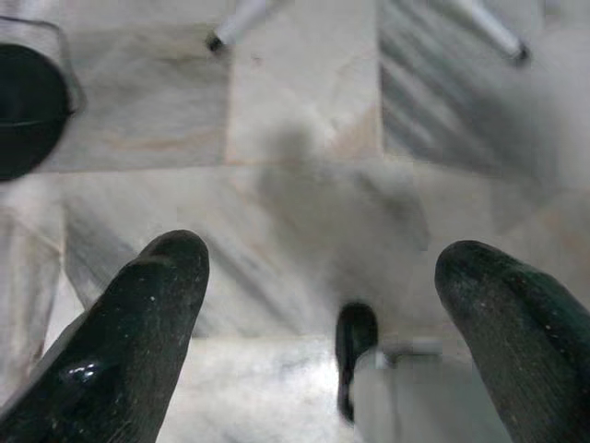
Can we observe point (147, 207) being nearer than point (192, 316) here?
No

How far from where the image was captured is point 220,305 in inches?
25.76

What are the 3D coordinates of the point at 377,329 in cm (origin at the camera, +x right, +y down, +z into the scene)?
(13.1, 17.8, 61.4)

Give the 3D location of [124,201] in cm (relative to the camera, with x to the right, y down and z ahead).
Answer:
(-32.5, -3.5, 70.6)

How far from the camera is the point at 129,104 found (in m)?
0.784

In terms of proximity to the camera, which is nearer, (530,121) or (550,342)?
(550,342)

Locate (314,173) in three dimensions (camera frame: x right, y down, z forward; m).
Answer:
(0.031, -0.086, 0.688)

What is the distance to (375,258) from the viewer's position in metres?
0.652

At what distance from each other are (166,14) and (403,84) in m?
0.538

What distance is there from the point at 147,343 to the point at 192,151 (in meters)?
0.695

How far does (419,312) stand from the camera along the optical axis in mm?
632

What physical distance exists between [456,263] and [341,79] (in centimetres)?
68.8

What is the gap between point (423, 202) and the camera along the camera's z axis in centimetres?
66.7

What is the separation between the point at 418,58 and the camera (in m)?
0.718

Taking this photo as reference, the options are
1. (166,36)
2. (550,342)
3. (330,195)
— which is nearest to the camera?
(550,342)

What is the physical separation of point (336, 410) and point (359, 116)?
51.5 centimetres

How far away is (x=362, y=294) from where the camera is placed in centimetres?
64.2

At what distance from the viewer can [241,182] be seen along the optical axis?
694 mm

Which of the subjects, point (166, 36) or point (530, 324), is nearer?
point (530, 324)

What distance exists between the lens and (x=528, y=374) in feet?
0.220

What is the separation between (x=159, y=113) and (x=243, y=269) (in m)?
0.367

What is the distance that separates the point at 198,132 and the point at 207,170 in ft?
0.273

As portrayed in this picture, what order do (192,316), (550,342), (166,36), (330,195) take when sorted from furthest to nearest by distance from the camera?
(166,36), (330,195), (192,316), (550,342)
